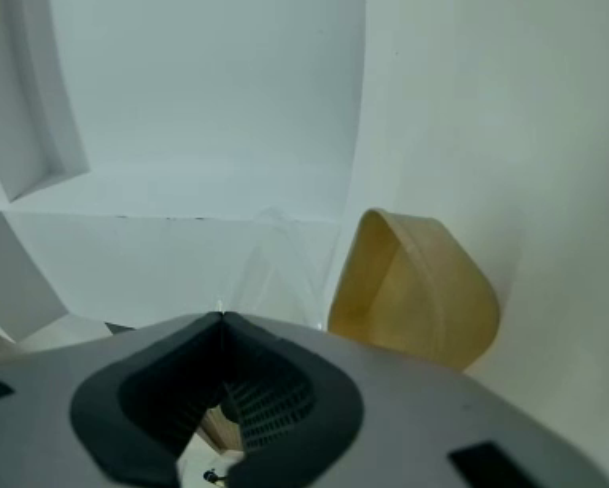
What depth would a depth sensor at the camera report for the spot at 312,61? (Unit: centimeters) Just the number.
35.9
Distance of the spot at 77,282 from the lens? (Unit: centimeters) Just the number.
41.4
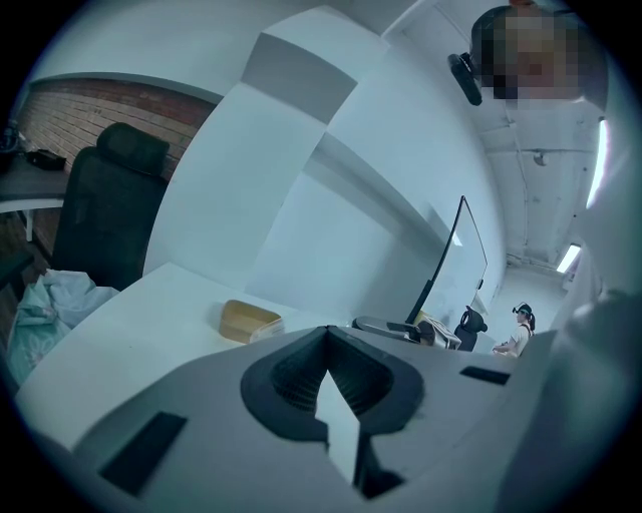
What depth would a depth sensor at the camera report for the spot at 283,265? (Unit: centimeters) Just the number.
72.9
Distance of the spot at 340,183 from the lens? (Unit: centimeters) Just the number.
74.6
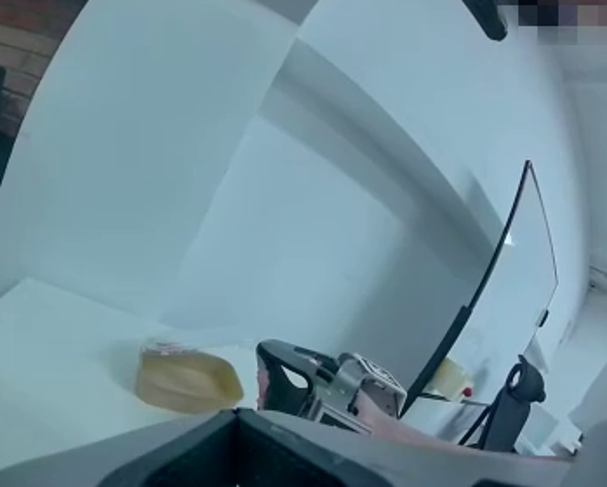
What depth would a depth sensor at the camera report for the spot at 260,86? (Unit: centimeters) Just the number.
49.9
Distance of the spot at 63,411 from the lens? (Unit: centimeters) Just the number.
16.7
